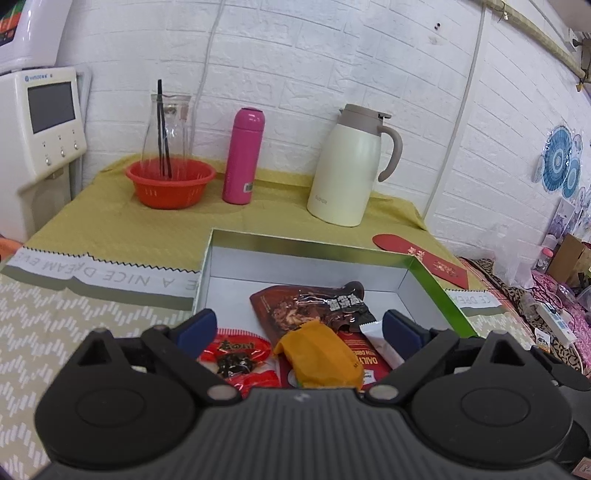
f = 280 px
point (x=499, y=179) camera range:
76.7 cm.
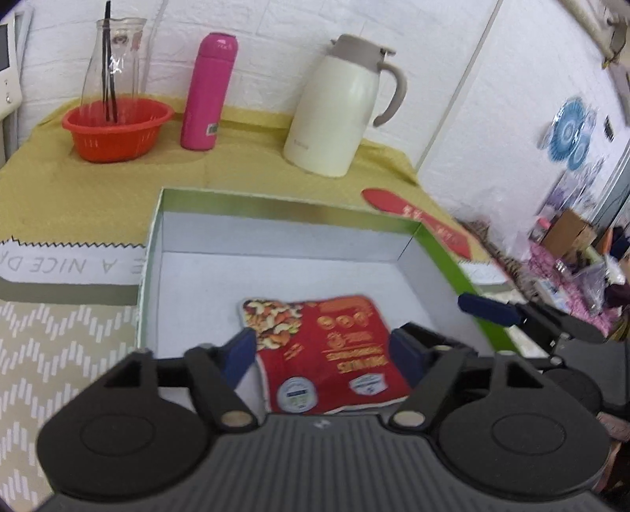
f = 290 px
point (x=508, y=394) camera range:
5.8 cm.
